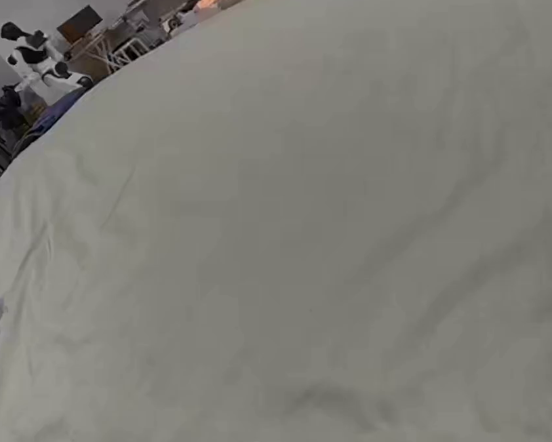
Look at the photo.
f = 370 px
Depth estimate for the surface at (394, 344), please. Give it in cm. Reply in plain English.
The surface at (394, 344) appears at a camera distance of 13.6 cm.
Kindly provide the distance between the surface at (473, 334) and the surface at (441, 92). Give it in cm. Reply in plain English.
A straight line from the surface at (473, 334) to the surface at (441, 92) would be 16.7 cm long.
The surface at (240, 284) nearer to the lens than the surface at (473, 334)? (Y/N)
N.
Calculate the distance from the surface at (394, 344) to the surface at (240, 284). Give it in cm. Reply in plain English.
The real-world distance between the surface at (394, 344) and the surface at (240, 284) is approximately 9.1 cm.
